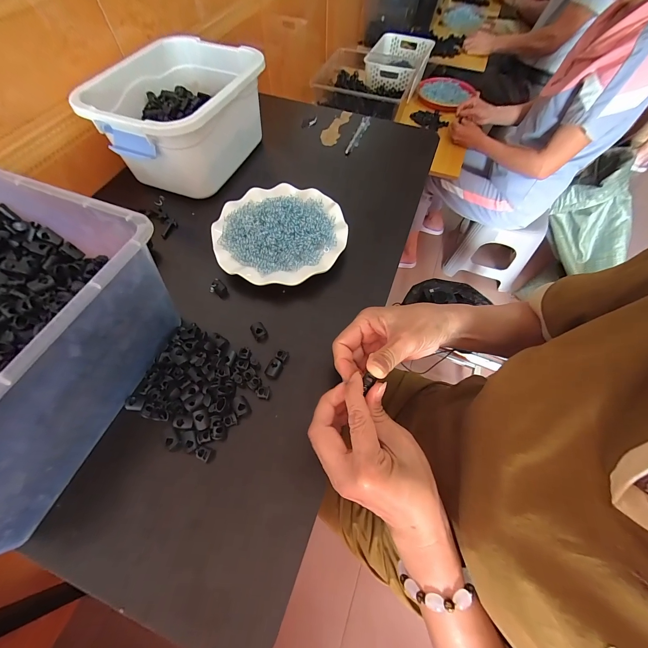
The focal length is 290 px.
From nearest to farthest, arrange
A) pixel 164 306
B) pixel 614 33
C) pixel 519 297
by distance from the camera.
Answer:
pixel 164 306
pixel 614 33
pixel 519 297

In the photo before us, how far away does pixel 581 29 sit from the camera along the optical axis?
0.982 meters

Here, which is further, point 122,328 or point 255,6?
point 255,6

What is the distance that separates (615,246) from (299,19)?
1450mm

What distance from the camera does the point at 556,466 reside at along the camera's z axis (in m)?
0.190

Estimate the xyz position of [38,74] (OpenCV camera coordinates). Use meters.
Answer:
(-0.356, -0.311, 0.355)

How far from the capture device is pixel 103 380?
26.0 centimetres

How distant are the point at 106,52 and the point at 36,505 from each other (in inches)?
22.71

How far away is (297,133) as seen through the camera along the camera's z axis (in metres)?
0.562

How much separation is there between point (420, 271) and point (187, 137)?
111.3cm

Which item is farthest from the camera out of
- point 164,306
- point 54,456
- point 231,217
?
point 231,217

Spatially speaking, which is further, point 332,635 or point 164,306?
point 332,635

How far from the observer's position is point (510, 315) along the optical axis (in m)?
0.347

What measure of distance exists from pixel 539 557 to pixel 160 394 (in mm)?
341

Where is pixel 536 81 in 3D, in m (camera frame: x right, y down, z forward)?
(0.858, -0.980, 1.151)

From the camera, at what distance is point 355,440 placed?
0.710 feet

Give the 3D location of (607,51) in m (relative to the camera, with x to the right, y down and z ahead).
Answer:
(0.602, -0.578, 0.605)

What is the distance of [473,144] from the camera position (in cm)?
86.8

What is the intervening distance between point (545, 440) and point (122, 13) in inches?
29.59

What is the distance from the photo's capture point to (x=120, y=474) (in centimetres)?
27.9

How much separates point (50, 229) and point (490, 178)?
3.635ft

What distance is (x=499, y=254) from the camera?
110.3 centimetres

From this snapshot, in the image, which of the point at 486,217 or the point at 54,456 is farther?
the point at 486,217
